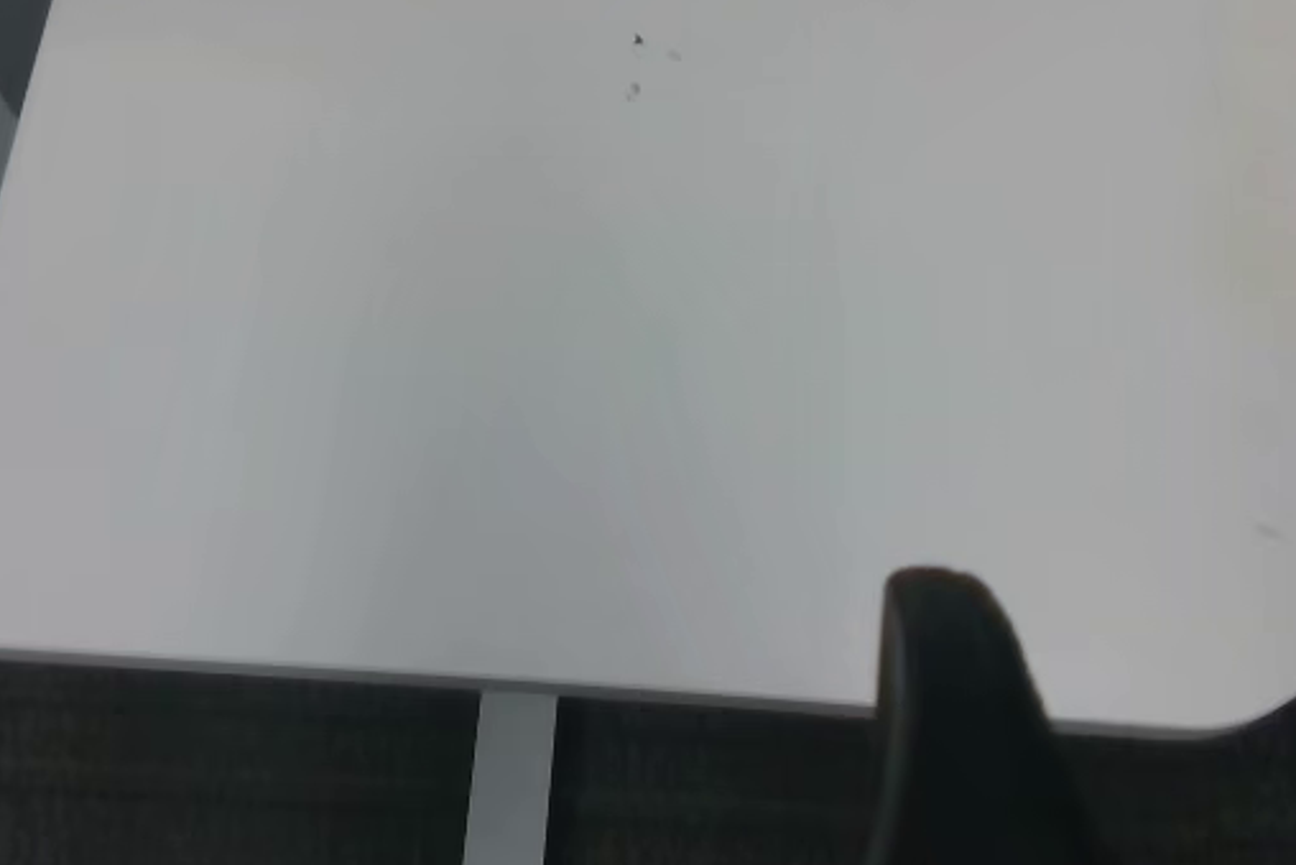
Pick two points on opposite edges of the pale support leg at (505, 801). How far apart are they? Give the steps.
Physical size ≈ 6.5 cm
Endpoints: (471, 799), (547, 805)
Apparent size = √((547 - 471)² + (805 - 799)²) = 76 px
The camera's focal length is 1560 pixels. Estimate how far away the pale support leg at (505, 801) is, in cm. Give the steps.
Distance = focal length · physical size / apparent size = 1560 · 6.5 / 76 = 133.4 cm
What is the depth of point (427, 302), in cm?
53.2
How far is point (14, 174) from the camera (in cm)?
56.0
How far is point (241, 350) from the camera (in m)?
0.527
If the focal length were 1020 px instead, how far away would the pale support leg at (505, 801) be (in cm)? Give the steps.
Distance = focal length · physical size / apparent size = 1020 · 6.5 / 76 = 87.2 cm
